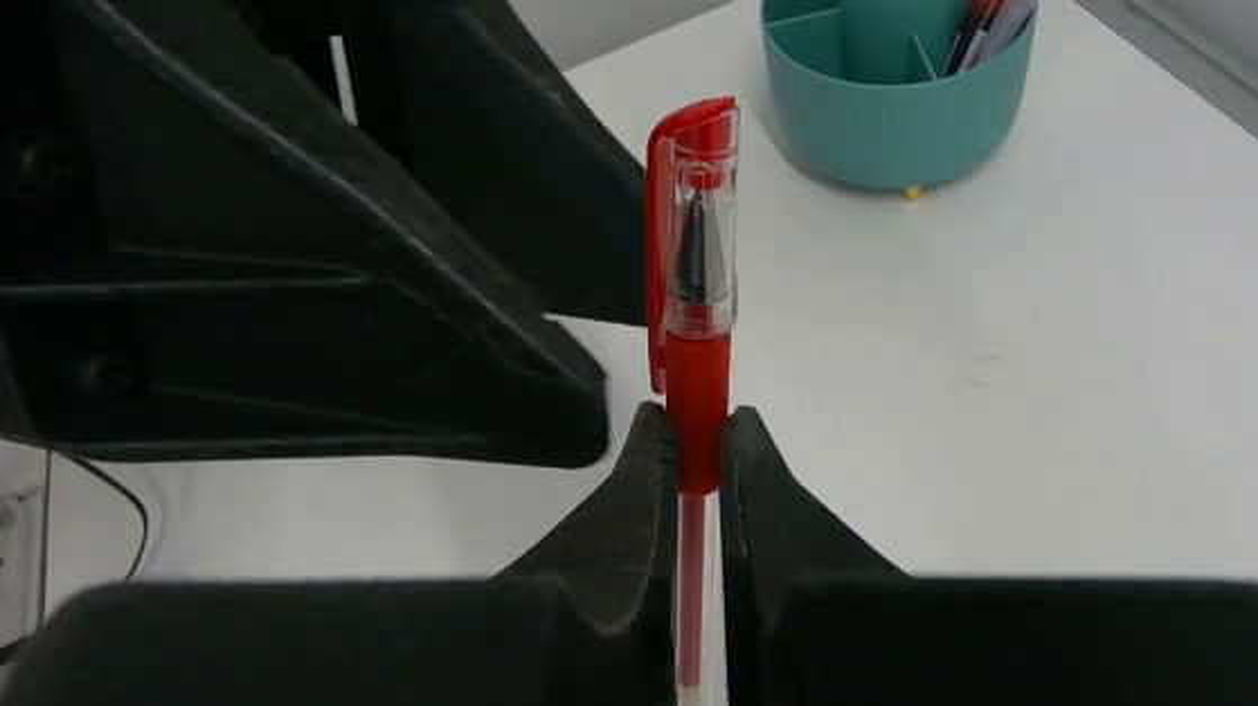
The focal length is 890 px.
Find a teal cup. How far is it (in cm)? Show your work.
Position in the image: (865, 7)
Edge pixels: (766, 58), (1027, 58)
Apparent span = 1027 − 766 = 261 px
True span ≈ 13.5 cm
Depth = focal length × true span ÷ apparent span = 890 × 13.5 ÷ 261 = 46.0 cm
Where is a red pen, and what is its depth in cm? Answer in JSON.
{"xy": [694, 142], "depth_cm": 11.8}
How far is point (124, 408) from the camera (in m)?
0.123
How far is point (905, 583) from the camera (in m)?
0.035
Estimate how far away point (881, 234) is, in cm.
50.1
